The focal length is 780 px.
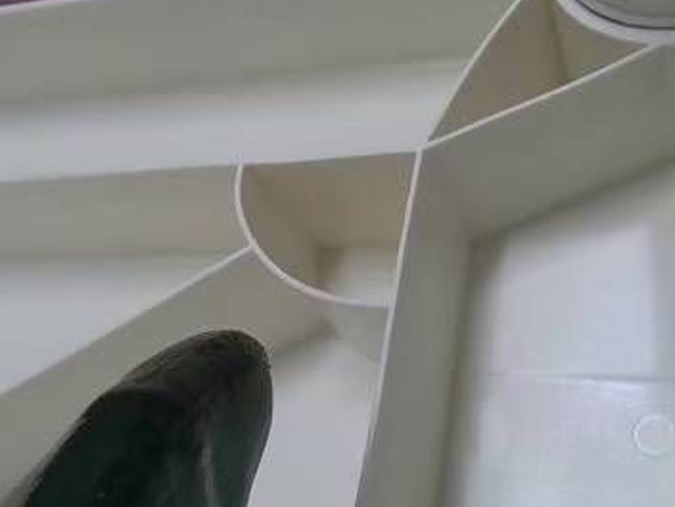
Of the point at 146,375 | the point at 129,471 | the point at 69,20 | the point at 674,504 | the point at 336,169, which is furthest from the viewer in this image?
the point at 69,20

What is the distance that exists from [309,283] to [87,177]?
0.232 ft

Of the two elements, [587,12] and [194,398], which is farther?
[587,12]

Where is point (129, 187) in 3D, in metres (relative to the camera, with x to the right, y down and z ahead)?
(-0.053, -0.017, 0.210)

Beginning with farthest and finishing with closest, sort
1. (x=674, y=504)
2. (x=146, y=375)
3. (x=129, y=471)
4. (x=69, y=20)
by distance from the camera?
1. (x=69, y=20)
2. (x=674, y=504)
3. (x=146, y=375)
4. (x=129, y=471)

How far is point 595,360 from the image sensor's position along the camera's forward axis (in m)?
0.150

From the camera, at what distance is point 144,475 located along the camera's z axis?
0.065 metres

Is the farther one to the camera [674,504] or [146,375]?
[674,504]

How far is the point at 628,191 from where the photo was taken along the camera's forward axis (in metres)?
0.162

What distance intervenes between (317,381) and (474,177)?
0.202 feet

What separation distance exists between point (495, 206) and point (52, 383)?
10.6 cm

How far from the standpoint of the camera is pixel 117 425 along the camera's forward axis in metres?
0.071

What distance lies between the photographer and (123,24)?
24.9 centimetres

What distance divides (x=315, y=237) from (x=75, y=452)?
12.3 cm

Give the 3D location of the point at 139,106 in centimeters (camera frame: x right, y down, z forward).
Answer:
(-6.3, -4.7, 26.4)

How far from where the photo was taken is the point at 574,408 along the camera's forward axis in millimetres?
148

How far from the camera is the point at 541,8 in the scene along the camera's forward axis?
0.569 feet

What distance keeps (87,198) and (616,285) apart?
0.468 feet

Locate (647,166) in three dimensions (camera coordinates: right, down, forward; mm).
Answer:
(65, -19, 160)

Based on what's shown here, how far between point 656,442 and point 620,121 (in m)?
0.063

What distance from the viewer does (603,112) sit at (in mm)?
151

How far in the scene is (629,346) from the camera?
0.148 m

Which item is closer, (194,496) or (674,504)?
(194,496)
